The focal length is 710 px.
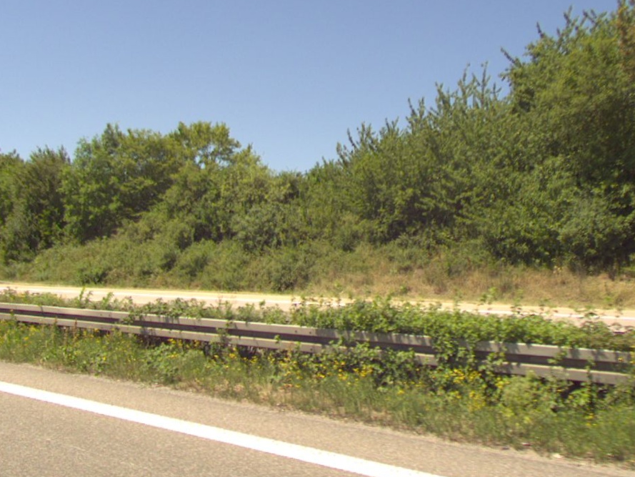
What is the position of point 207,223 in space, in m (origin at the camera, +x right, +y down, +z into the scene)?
(-6.77, -0.90, 43.44)

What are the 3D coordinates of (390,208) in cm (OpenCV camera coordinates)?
(358, -144, 3567)

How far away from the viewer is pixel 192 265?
40658 millimetres

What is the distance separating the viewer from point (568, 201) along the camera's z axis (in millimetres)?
29351

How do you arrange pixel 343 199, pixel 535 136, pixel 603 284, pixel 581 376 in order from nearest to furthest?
1. pixel 581 376
2. pixel 603 284
3. pixel 535 136
4. pixel 343 199

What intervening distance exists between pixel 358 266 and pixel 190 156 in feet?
76.9

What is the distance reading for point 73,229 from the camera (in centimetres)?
5187

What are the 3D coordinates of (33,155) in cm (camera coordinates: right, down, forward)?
(-2241, -634, 5534)

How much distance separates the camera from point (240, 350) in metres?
9.86

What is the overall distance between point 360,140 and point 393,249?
685cm

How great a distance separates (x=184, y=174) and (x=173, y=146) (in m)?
7.85

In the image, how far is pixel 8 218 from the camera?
59.7 metres

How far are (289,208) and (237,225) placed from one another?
3613 mm

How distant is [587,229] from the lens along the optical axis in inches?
1118

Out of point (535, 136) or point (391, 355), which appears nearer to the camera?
point (391, 355)

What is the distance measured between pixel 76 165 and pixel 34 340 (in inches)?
1673

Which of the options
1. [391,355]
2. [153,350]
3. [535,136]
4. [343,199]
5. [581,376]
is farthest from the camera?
[343,199]

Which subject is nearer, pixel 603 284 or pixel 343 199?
pixel 603 284

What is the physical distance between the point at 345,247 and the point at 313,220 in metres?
2.72

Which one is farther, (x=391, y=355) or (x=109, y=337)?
(x=109, y=337)

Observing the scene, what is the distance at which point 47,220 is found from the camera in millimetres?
53623

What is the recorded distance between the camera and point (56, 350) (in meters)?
10.8

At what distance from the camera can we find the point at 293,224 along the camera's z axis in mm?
38974
